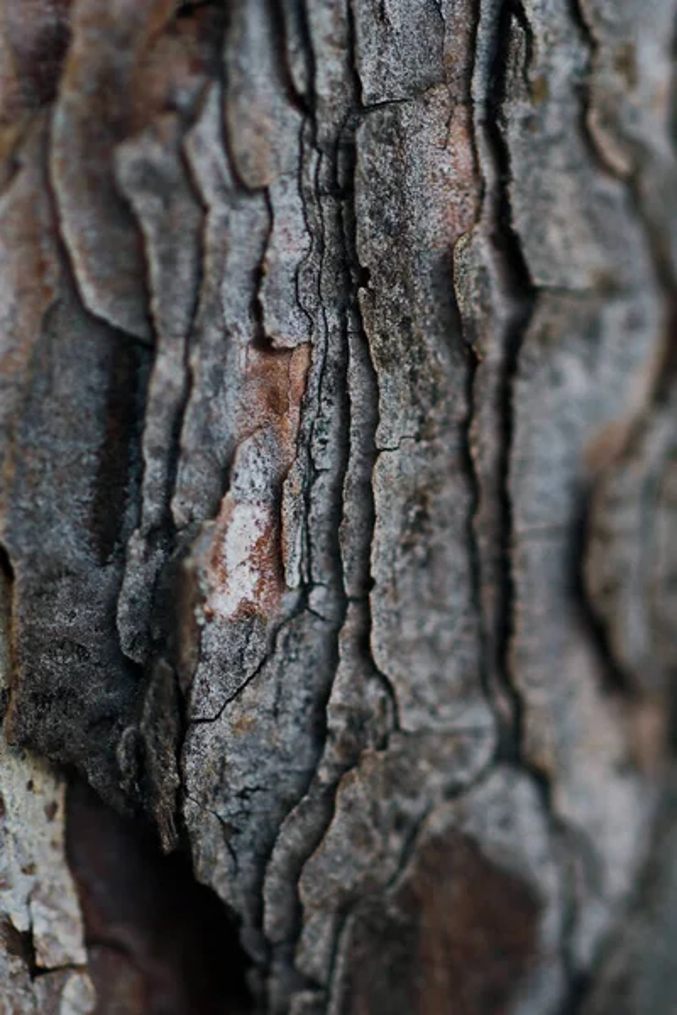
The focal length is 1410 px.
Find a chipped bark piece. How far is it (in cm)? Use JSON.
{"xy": [166, 379], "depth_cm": 19.0}
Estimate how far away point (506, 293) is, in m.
0.18
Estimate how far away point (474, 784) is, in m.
0.18
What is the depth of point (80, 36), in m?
0.18
